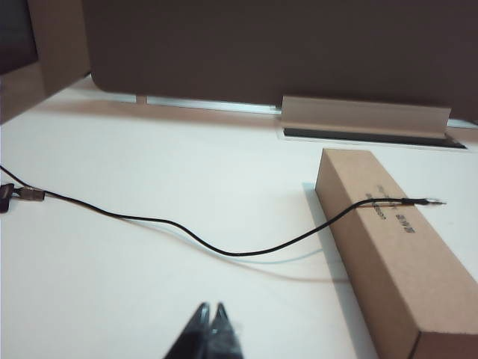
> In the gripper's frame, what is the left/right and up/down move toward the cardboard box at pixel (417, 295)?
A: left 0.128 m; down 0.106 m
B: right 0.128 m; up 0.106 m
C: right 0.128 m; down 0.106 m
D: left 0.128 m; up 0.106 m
C: right 0.128 m; down 0.106 m
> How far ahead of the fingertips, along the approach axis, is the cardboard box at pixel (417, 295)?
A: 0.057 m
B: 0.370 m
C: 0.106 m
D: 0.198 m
C: 0.106 m
